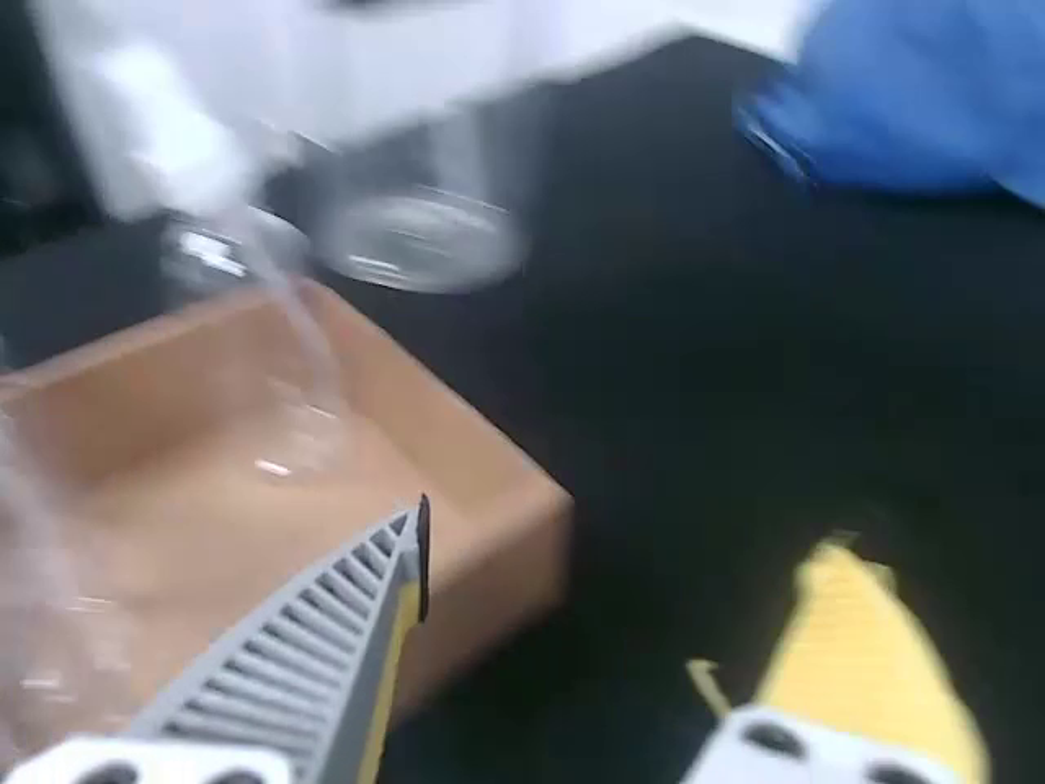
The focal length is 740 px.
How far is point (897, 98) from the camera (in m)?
0.405
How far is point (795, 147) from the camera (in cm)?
45.1
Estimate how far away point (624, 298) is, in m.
0.374
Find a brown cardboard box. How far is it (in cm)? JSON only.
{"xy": [180, 530], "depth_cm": 26.5}
